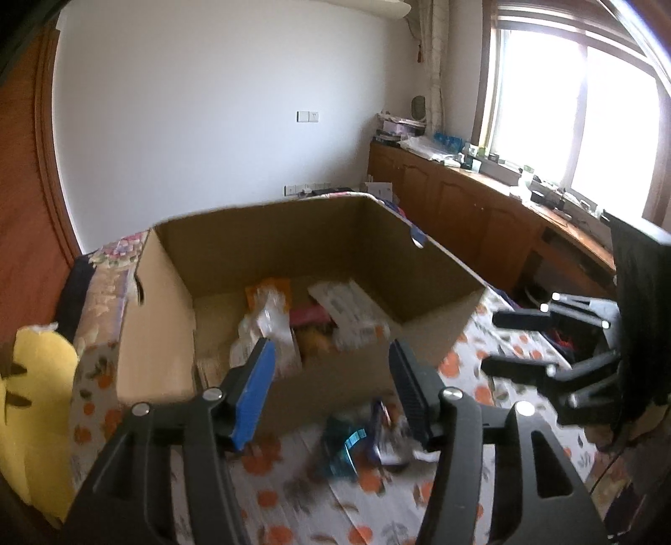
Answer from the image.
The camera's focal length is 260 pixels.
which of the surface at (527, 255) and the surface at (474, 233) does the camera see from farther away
surface at (474, 233)
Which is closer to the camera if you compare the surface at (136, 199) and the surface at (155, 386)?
surface at (155, 386)
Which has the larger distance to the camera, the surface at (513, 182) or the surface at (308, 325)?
surface at (513, 182)
